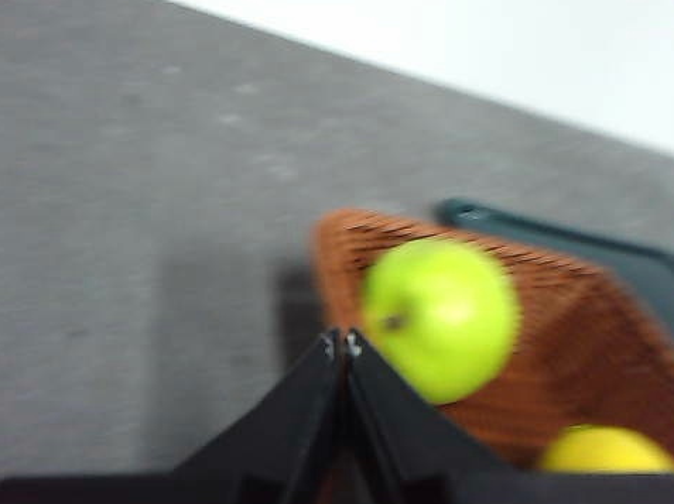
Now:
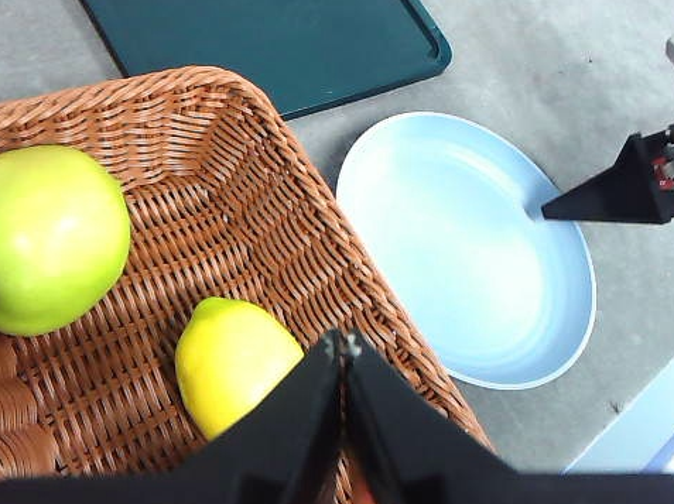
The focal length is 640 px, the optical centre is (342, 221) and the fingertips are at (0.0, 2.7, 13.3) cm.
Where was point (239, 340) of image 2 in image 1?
[621, 456]
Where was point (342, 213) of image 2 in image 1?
out of view
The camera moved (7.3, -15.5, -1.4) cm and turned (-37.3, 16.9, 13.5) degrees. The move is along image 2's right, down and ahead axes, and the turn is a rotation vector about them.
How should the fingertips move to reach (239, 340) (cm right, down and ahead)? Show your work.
In image 1: (621, 456)
Lens distortion: small
Without the rotation = (621, 456) rotated by (37.3, -16.9, -13.5) degrees = (408, -23)
Parallax in y = -23 - 340 = -363 px
Pixels from centre = -23 - 221 = -244 px
Depth = (focal length * move down - pixels from centre * move ahead) / parallax = (640 * (-15.5) - (-244) * (-1.4)) / (-363) = (-9920 - 341.6) / (-363) = -10261.6 / (-363) = 28.3 cm
Right of the camera = (x - centre x) * depth / focal length = (239 - 342) * 28.3 / 640 = -4.6 cm
Down from the camera = (y - centre y) * depth / focal length = (340 - 221) * 28.3 / 640 = 5.3 cm
Offset = (right, down, depth) - fingertips = (-4.6, 5.3, 28.3) - (0.0, 2.7, 13.3) = (-4.6, 2.6, 15.0) cm
Would closing now pinch that exact spot? no
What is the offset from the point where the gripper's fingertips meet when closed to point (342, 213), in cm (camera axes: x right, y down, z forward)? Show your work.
In image 1: out of view, so can't triangulate
Depth by eye ≈ 34.1 cm
Right of the camera = (x - centre x) * depth / focal length = (342 - 342) * 34.1 / 640 = 0.0 cm
Down from the camera = (y - centre y) * depth / focal length = (213 - 221) * 34.1 / 640 = -0.4 cm
Offset = (right, down, depth) - fingertips = (0.0, -0.4, 34.1) - (0.0, 2.7, 13.3) = (0.0, -3.1, 20.8) cm
Would closing now pinch that exact spot? no
